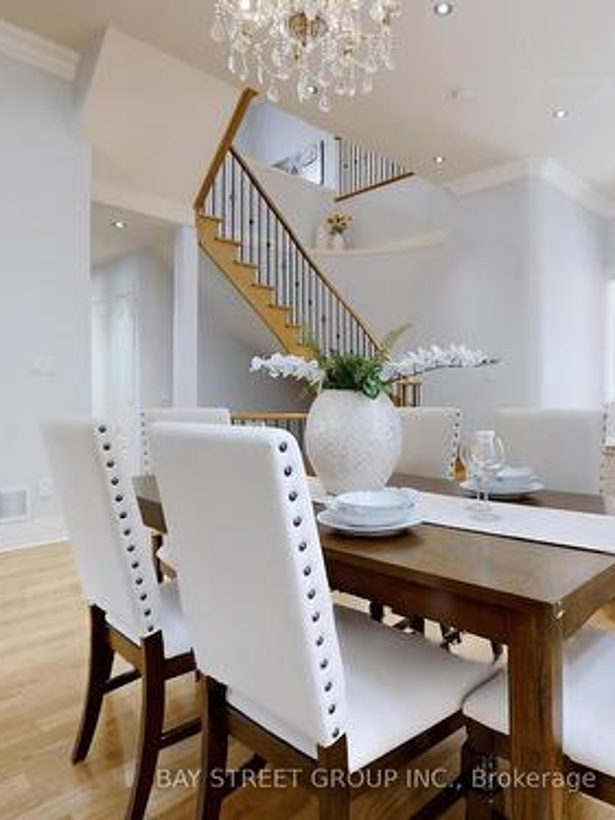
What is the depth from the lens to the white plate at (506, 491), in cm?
174.3
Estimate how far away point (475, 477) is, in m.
1.580
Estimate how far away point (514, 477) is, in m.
1.745
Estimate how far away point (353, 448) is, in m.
1.573
